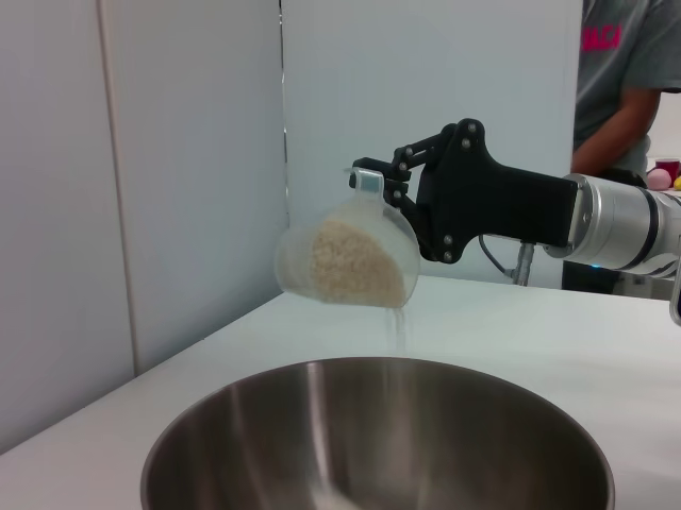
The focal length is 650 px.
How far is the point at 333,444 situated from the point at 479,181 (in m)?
0.18

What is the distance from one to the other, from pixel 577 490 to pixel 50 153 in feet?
1.42

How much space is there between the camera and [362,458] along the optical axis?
0.40 metres

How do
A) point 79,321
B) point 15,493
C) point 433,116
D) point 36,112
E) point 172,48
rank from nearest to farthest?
point 15,493 < point 36,112 < point 79,321 < point 172,48 < point 433,116

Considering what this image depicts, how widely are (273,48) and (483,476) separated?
657 mm

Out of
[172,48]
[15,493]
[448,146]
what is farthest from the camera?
[172,48]

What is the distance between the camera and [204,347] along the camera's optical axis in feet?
2.22

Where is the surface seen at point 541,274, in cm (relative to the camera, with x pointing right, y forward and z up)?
(27.6, 86.6, -2.3)

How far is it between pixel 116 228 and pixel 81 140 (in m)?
0.09

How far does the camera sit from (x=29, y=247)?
49.7 cm

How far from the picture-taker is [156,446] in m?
0.32

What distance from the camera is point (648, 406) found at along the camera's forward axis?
1.755ft

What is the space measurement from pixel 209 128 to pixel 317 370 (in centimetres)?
40.0

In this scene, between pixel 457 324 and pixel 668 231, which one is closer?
pixel 668 231

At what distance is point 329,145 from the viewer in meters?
0.91

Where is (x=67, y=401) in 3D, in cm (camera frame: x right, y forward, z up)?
(-22.3, 55.0, -12.1)

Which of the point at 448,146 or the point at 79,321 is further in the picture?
the point at 79,321

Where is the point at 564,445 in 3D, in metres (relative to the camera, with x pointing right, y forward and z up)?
(0.117, 0.332, -0.096)

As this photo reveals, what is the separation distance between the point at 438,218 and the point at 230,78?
463 millimetres

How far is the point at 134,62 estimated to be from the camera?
1.940ft

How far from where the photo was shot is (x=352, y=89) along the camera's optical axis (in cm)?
88.1

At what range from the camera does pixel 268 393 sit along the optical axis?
15.58 inches

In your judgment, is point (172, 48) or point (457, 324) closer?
point (172, 48)
